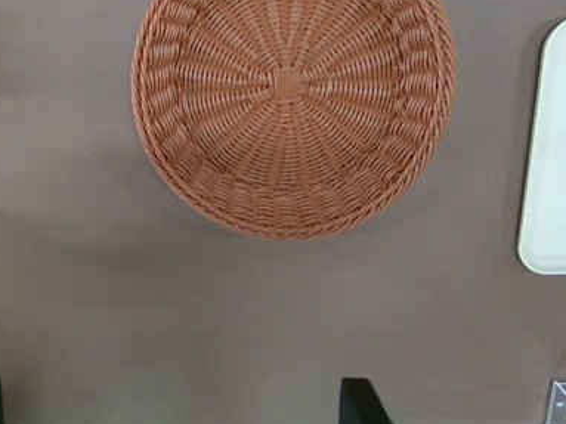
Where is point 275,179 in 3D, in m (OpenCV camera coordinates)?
(-0.009, -0.034, 0.594)

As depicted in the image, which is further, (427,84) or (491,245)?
(491,245)

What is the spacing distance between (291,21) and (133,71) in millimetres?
158

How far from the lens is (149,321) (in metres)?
0.66

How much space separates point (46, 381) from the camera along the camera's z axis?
0.68 m

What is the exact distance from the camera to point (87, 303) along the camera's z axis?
64.5cm

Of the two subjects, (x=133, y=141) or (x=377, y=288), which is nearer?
(x=133, y=141)

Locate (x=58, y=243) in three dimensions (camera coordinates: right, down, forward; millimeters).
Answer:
(-252, 35, 619)

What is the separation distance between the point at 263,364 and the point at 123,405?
0.18 meters

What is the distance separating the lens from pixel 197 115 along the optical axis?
22.44 inches

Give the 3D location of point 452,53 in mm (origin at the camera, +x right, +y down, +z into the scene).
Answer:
(148, -139, 520)

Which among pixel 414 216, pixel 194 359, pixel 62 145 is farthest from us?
pixel 194 359

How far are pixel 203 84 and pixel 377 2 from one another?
181 mm

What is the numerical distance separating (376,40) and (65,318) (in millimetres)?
457

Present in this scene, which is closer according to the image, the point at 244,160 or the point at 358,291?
the point at 244,160

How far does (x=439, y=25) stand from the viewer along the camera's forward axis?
51.1 cm

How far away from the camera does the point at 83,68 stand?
56.1 centimetres

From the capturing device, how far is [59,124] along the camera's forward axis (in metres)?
0.58

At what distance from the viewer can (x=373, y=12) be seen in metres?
0.55

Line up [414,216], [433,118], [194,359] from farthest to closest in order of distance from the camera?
1. [194,359]
2. [414,216]
3. [433,118]

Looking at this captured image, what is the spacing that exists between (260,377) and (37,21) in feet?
1.53

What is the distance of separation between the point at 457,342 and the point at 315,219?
0.24 meters

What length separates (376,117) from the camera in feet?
1.90
